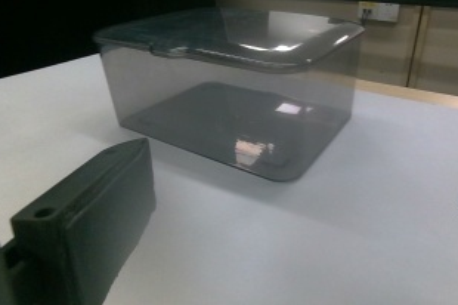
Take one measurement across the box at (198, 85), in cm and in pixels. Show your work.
True size ≈ 24.8 cm
Edges: (106, 74), (350, 105)
Size in the image = √((350 - 106)² + (105 - 74)²) = 246 px
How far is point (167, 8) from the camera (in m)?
1.50
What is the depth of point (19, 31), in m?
1.12
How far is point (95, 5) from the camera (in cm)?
138.1
